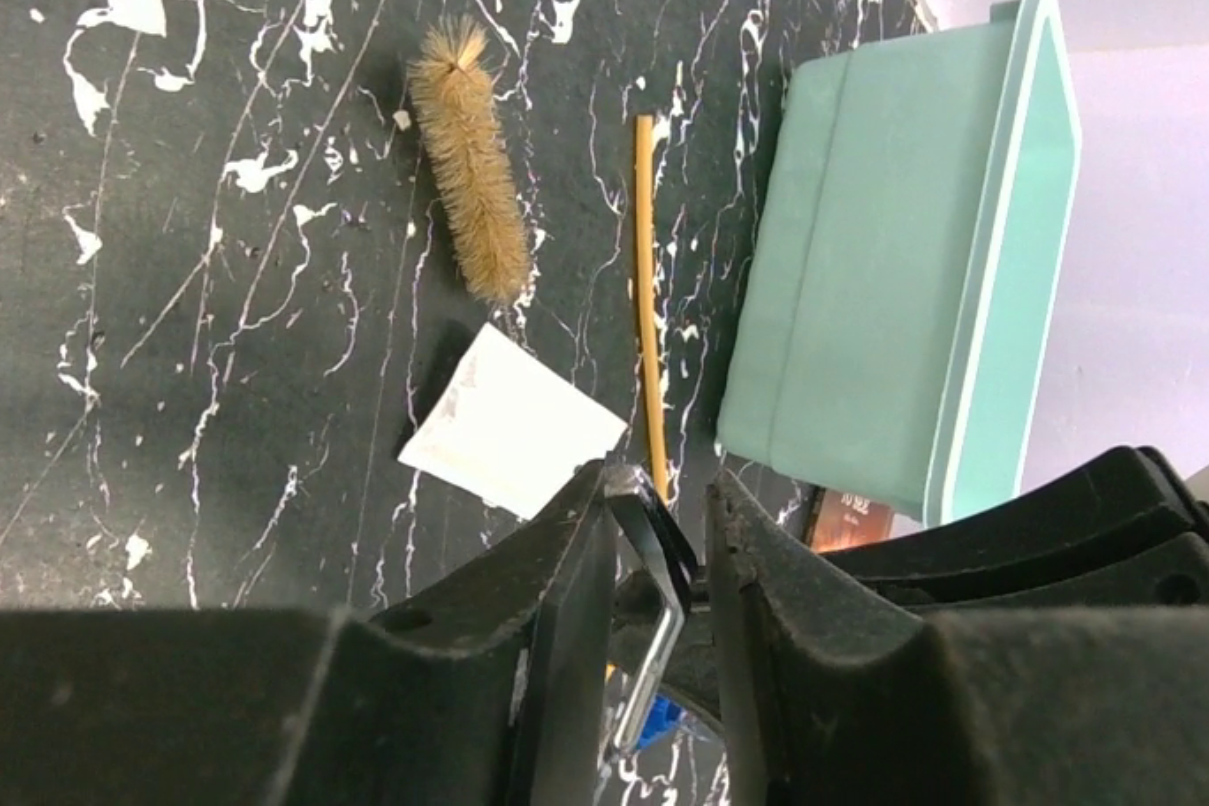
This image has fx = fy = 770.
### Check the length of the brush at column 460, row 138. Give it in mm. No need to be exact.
92 millimetres

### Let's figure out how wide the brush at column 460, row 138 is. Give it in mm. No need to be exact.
24 millimetres

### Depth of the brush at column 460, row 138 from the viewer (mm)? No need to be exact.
250 millimetres

